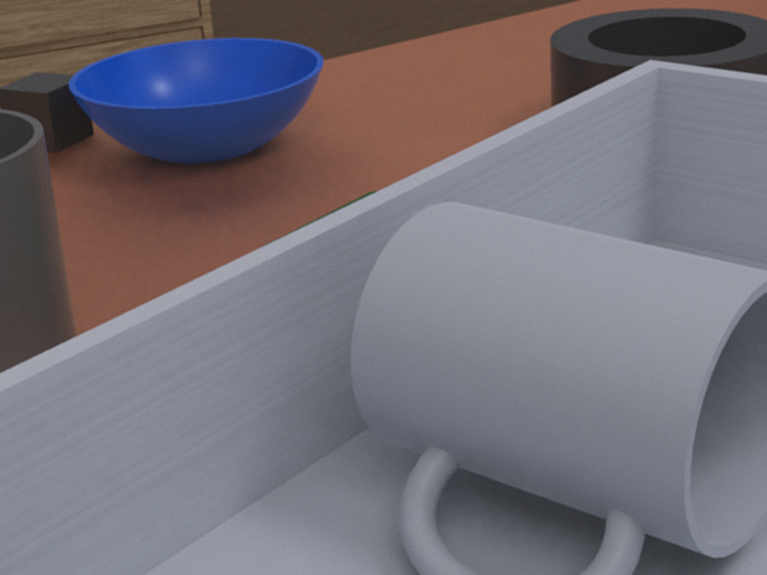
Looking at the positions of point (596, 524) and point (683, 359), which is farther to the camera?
point (596, 524)

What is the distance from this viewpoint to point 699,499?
0.39 m

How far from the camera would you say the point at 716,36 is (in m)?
0.73

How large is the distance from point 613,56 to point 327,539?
0.35 meters

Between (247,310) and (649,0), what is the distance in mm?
644

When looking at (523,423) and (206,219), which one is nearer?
(523,423)

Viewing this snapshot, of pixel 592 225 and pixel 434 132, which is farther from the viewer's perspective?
pixel 434 132

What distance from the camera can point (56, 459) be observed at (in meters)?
0.36

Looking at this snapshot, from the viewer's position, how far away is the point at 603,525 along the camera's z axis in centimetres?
40.7

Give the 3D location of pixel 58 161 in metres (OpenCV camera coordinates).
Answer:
(-0.166, -0.064, 0.744)

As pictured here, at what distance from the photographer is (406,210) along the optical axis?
0.46 metres

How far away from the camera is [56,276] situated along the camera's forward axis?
19.78 inches

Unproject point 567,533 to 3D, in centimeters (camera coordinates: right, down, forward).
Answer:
(5.1, 6.8, 40.4)

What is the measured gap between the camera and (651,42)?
750mm

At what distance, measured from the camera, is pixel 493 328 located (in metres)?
0.37

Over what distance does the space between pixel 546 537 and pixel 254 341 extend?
9.8 cm

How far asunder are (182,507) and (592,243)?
5.30 inches
